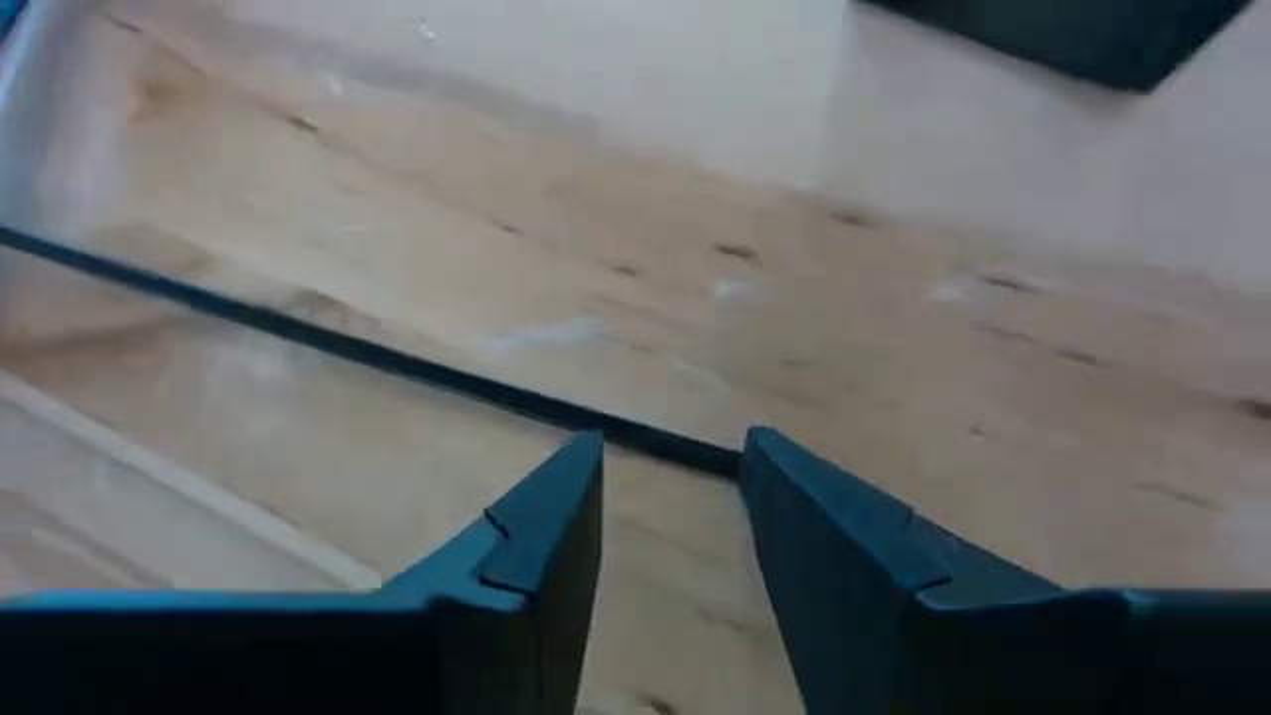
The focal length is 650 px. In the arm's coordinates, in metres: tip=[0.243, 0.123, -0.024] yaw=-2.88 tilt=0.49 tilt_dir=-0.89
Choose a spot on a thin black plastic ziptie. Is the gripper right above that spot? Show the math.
Thin black plastic ziptie: at (650, 439)
Going straight down, the gripper lands at: (704, 465)
Gap right in the image ≈ -0.009 m
Gap up in the image ≈ 0.004 m
Image right, in the arm's axes = (cos(yaw), sin(yaw)) = (cos(-2.88), sin(-2.88)) = (-0.966, -0.259)
Image up, in the arm's axes = (-sin(yaw), cos(yaw)) = (0.259, -0.966)
Move = gap right × image right + gap up × image up = -0.009 × (-0.966, -0.259) + 0.004 × (0.259, -0.966) = (0.010, -0.002) m
Target = tip + move = (0.243, 0.123) + (0.010, -0.002) = (0.253, 0.121) m
Distance to move = √(0.010² + (-0.002)²) = 0.010 m
Lined up (within 0.02 m)? 0.010 < 0.02, so yes
